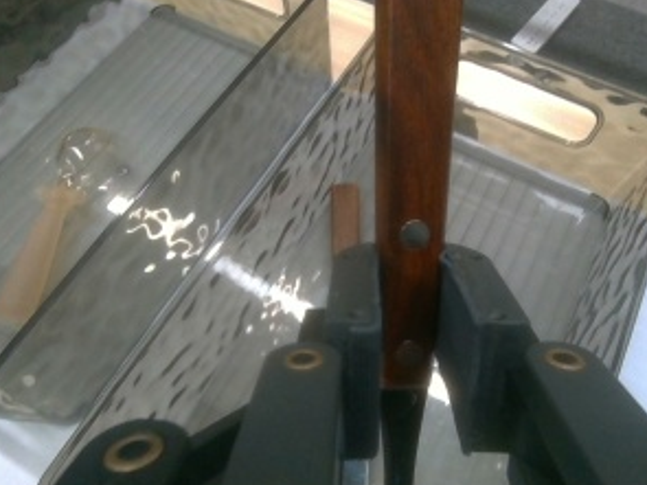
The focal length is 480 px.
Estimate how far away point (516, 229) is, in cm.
27.8
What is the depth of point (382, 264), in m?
0.087
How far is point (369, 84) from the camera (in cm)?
25.6
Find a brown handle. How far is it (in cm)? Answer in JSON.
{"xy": [29, 273], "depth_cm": 25.0}
